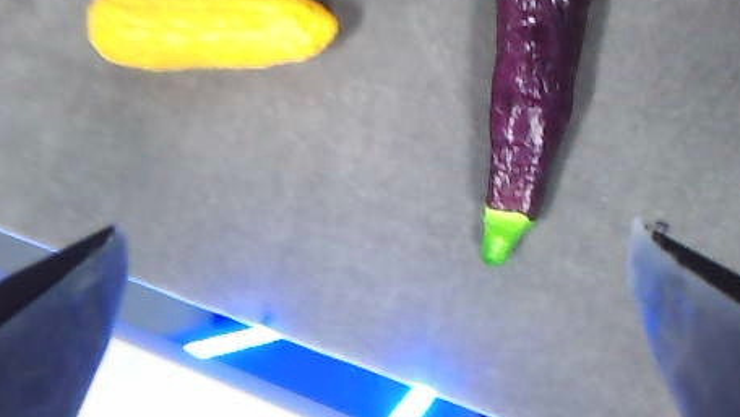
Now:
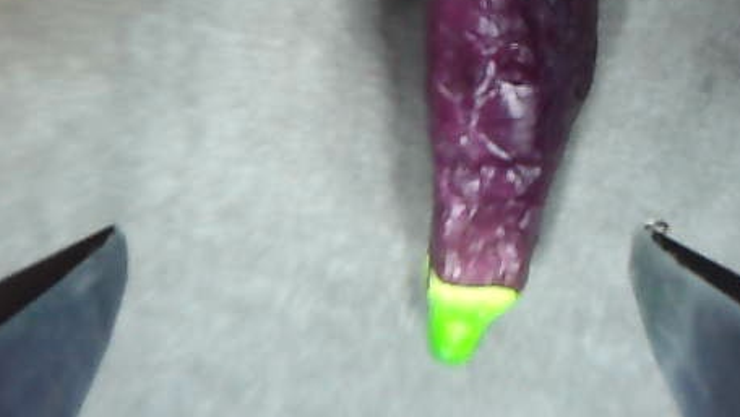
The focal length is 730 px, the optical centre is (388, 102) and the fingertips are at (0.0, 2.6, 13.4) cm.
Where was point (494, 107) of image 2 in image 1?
[520, 118]
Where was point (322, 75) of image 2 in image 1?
[438, 114]
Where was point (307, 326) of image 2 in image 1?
[416, 250]
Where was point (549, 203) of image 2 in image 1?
[551, 183]
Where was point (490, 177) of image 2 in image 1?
[518, 153]
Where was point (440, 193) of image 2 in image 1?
[494, 163]
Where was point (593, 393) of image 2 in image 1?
[570, 294]
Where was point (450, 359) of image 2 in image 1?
[493, 261]
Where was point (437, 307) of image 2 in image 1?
[488, 225]
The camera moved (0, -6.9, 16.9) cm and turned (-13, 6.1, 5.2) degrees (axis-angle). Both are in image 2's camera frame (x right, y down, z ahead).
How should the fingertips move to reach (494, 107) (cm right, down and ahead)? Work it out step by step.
Same point in image 1: (520, 118)
Lens distortion: small
Corrected for the turn = (520, 118) rotated by (13, -6.1, -5.2) degrees = (436, -58)
Shift in y = -58 - 107 = -165 px
Pixels from centre = -58 - 102 = -160 px
Depth = (focal length * move down - pixels from centre * move ahead) / shift = (730 * (-6.9) - (-160) * 16.9) / (-165) = (-5037 - (-2704)) / (-165) = -2333 / (-165) = 14.1 cm
Right of the camera = (x - centre x) * depth / focal length = (494 - 388) * 14.1 / 730 = 2.0 cm
Down from the camera = (y - centre y) * depth / focal length = (107 - 102) * 14.1 / 730 = 0.1 cm
From the fingertips = (right, down, depth) - fingertips = (2.0, 0.1, 14.1) - (0.0, 2.6, 13.4) = (2.0, -2.5, 0.7) cm
Would closing now pinch that exact spot? no
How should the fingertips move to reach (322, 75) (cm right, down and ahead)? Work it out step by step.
Same point in image 1: (438, 114)
Lens distortion: small
Corrected for the turn = (438, 114) rotated by (13, -6.1, -5.2) degrees = (353, -55)
Shift in y = -55 - 75 = -130 px
Pixels from centre = -55 - 102 = -157 px
Depth = (focal length * move down - pixels from centre * move ahead) / shift = (730 * (-6.9) - (-157) * 16.9) / (-130) = (-5037 - (-2653.3)) / (-130) = -2383.7 / (-130) = 18.3 cm
Right of the camera = (x - centre x) * depth / focal length = (322 - 388) * 18.3 / 730 = -1.7 cm
Down from the camera = (y - centre y) * depth / focal length = (75 - 102) * 18.3 / 730 = -0.7 cm
From the fingertips = (right, down, depth) - fingertips = (-1.7, -0.7, 18.3) - (0.0, 2.6, 13.4) = (-1.7, -3.3, 4.9) cm
Would closing now pinch that exact spot? no
